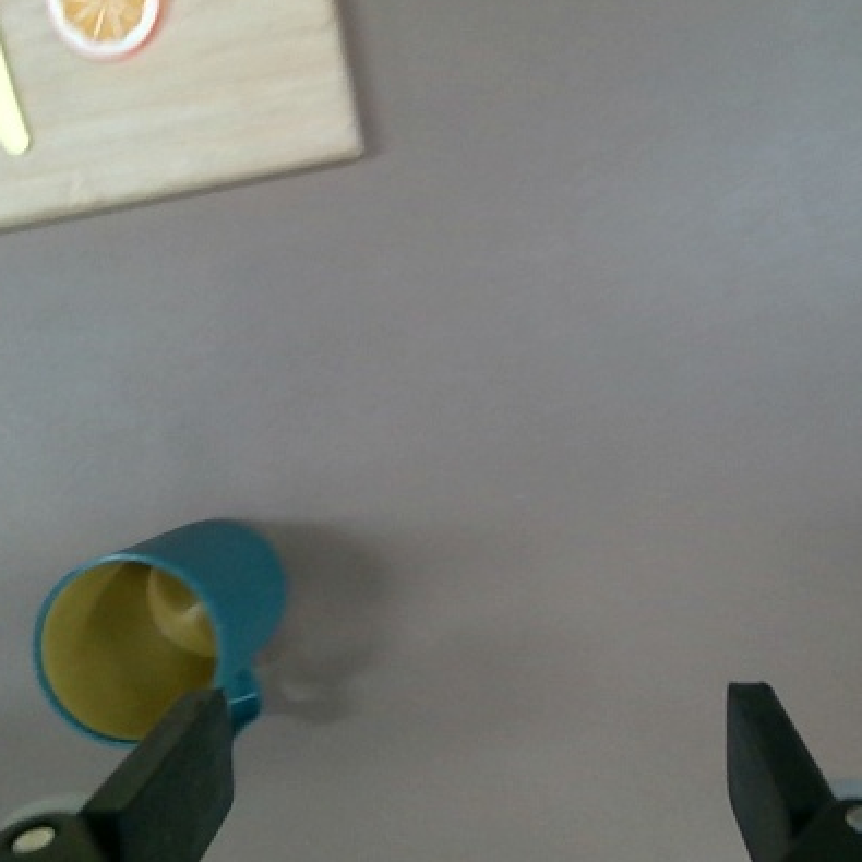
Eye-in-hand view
<question>Panning which way, left or right, would be a mistake if you want the cup centred in the shot?</question>
<answer>right</answer>
<question>To shove the cup toward the middle of the image, which side of it do you press on, right or left?</question>
<answer>left</answer>
